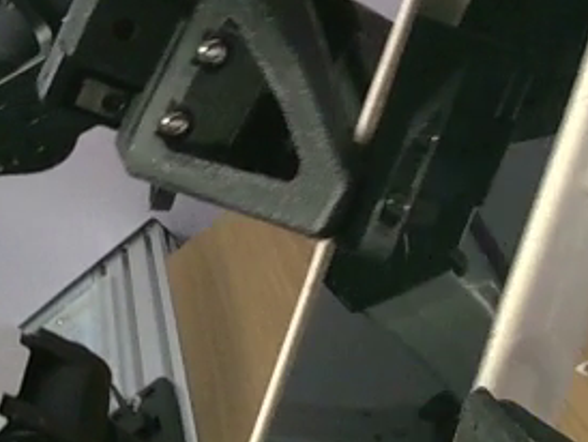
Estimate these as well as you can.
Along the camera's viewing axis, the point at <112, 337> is 742 mm out.
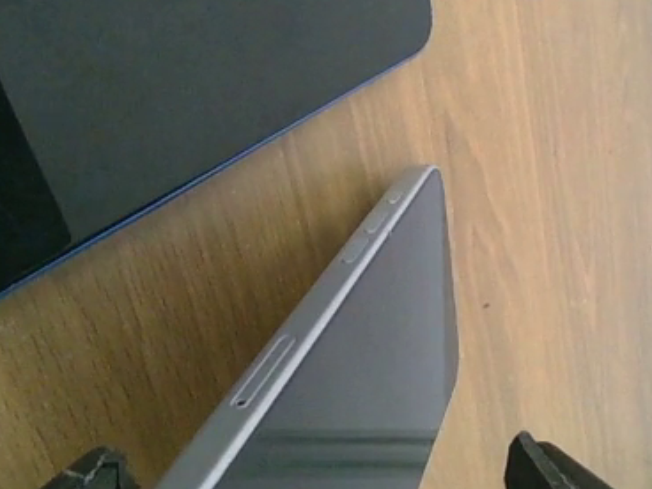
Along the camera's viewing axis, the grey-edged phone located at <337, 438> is 128 mm out.
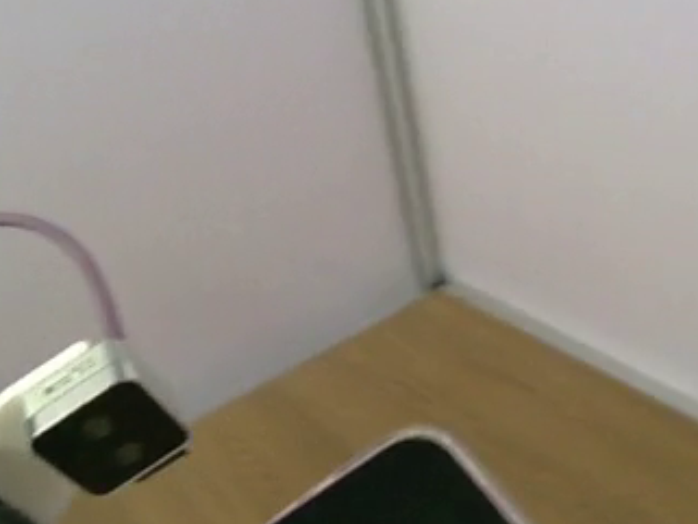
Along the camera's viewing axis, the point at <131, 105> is 754 mm out.
